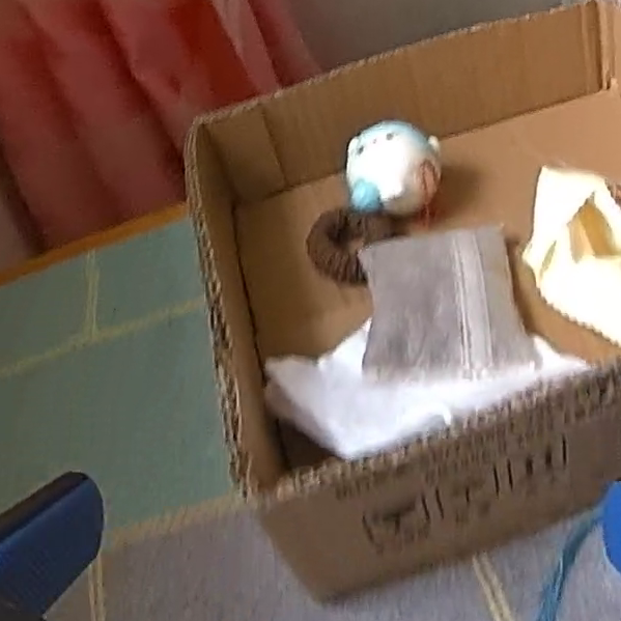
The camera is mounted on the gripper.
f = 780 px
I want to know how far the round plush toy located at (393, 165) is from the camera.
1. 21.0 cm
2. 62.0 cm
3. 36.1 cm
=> 3.
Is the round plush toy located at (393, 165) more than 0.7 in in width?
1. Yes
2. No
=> 1.
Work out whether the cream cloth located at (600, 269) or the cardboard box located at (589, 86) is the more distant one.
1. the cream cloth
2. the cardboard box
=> 2.
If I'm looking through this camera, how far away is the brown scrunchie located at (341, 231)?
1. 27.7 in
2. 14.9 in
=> 2.
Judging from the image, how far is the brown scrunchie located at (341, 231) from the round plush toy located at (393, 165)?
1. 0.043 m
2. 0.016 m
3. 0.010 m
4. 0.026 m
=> 1.
